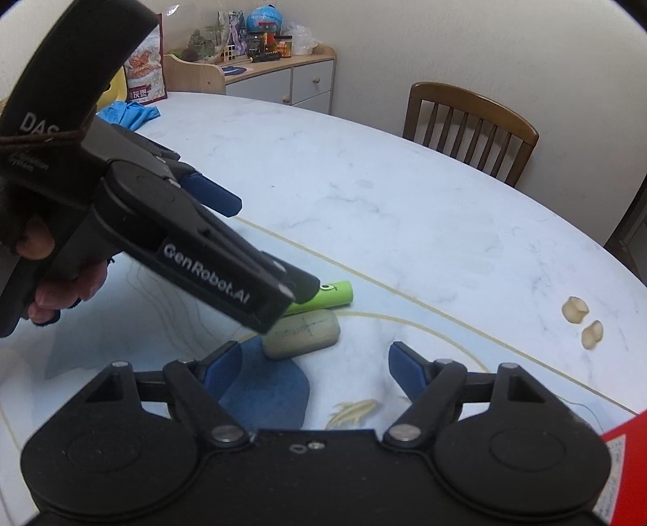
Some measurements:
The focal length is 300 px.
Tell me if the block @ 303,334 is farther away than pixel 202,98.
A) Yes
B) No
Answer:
B)
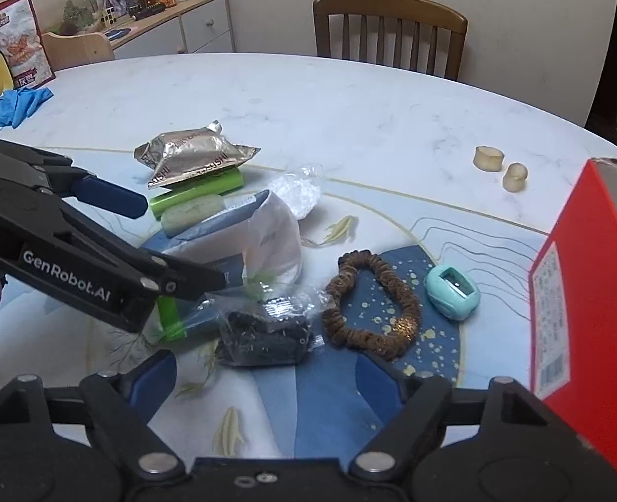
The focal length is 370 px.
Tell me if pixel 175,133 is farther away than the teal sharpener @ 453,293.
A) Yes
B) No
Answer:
A)
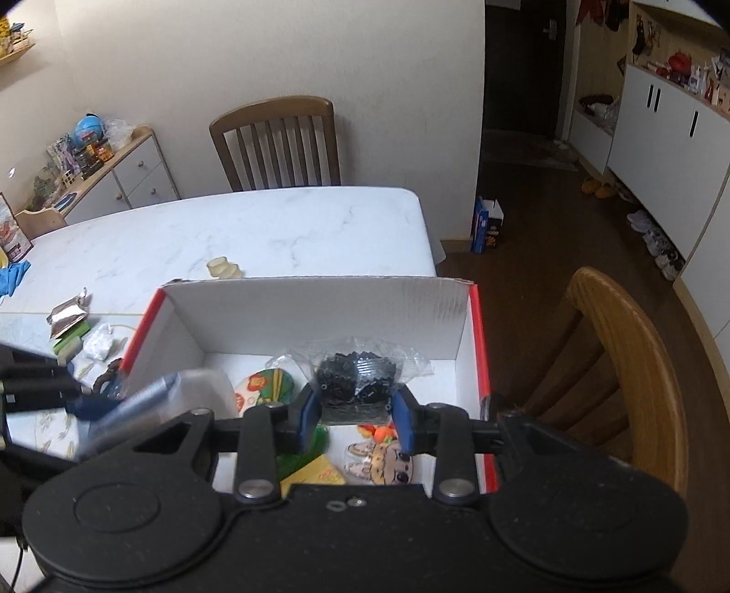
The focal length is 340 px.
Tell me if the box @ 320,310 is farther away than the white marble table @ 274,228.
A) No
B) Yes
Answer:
A)
